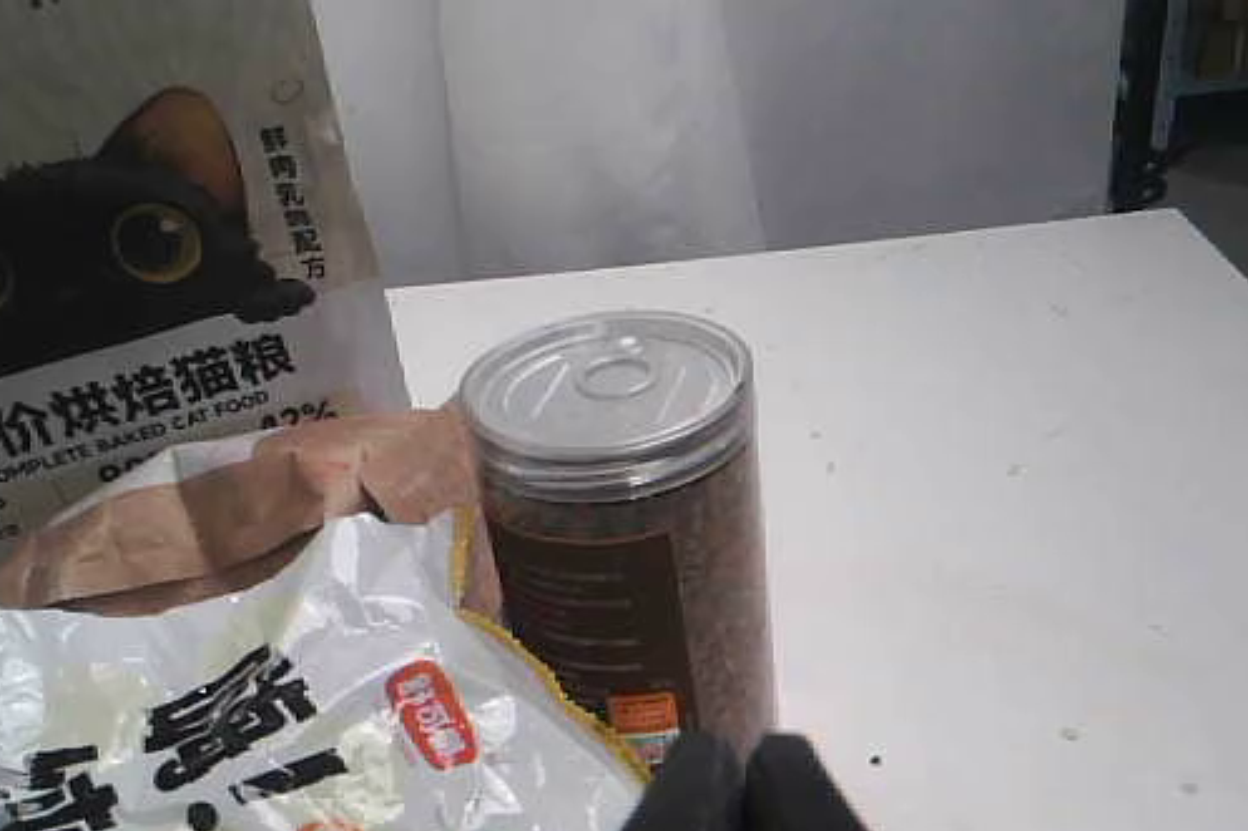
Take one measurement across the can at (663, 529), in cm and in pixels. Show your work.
True span: about 6.4 cm
Opposite edges: (493, 541), (758, 523)
Span in pixels = sqrt((758 - 493)^2 + (541 - 523)^2) = 266 px
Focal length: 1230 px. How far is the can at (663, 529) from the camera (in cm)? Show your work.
Distance from the camera = focal length * true span / span in pixels = 1230 * 6.4 / 266 = 29.6 cm
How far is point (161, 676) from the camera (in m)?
0.219
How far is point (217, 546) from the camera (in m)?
0.304
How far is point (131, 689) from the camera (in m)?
0.216
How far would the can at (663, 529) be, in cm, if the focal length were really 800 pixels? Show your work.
Distance from the camera = focal length * true span / span in pixels = 800 * 6.4 / 266 = 19.2 cm
